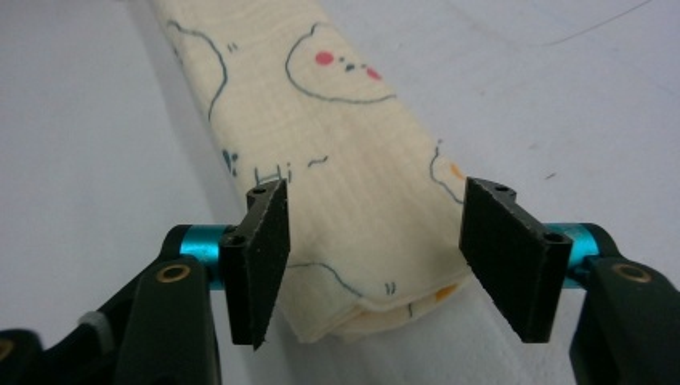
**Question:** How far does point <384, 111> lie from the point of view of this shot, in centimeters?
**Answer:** Somewhere near 12 centimeters.

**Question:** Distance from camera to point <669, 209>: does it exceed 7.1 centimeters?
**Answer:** yep

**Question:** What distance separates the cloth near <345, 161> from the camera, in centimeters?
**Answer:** Looks like 11 centimeters.

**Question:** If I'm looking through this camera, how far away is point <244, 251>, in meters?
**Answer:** Roughly 0.06 meters.

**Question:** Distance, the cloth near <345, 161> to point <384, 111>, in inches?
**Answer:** About 1 inch.

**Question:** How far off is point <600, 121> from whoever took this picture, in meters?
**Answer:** It's about 0.15 meters away.

